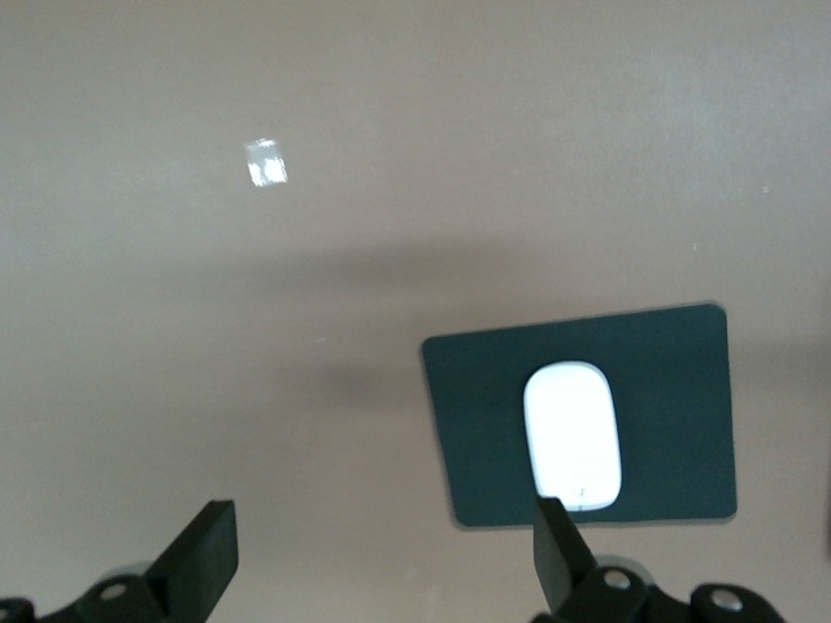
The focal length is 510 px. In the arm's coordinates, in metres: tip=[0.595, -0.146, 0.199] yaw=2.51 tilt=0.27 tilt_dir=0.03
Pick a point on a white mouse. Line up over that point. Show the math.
White mouse: pixel (569, 408)
Spot straight below the gripper: (468, 330)
Error right in the image: about 0.074 m
Error up in the image: about -0.054 m
Image right, in the arm's axes = (cos(yaw), sin(yaw)) = (cos(2.51), sin(2.51)) = (-0.807, 0.590)
Image up, in the arm's axes = (-sin(yaw), cos(yaw)) = (-0.590, -0.807)
Move = error right * image right + error up * image up = 0.074 * (-0.807, 0.590) + (-0.054) * (-0.590, -0.807) = (-0.028, 0.087) m
Target = tip + move = (0.595, -0.146) + (-0.028, 0.087) = (0.567, -0.059) m
Distance to move = sqrt((-0.028)^2 + 0.087^2) = 0.091 m
Lined up to begin with (within 0.02 m)? 0.091 >= 0.02, so no
